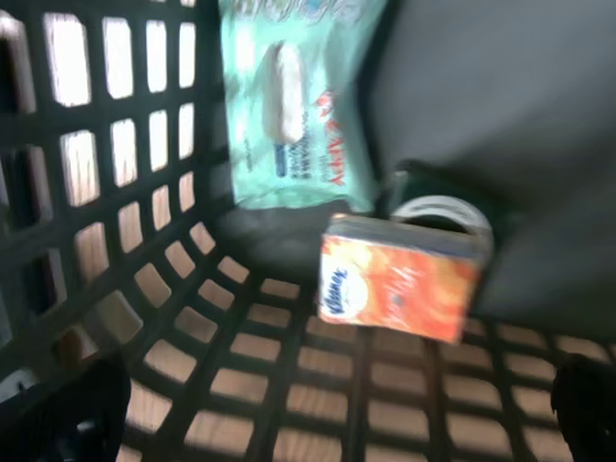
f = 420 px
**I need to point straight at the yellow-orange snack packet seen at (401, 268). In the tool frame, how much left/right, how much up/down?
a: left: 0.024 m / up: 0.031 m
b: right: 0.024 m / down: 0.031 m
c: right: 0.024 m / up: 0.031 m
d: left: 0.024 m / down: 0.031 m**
b

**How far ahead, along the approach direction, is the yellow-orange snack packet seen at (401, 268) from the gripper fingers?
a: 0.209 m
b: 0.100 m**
b

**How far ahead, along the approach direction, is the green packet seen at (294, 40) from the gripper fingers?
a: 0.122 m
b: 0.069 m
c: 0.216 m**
a

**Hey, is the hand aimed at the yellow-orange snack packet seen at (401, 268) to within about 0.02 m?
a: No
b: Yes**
a

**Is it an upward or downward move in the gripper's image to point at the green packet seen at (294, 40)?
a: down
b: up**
b

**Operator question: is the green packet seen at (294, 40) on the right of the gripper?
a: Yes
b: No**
b

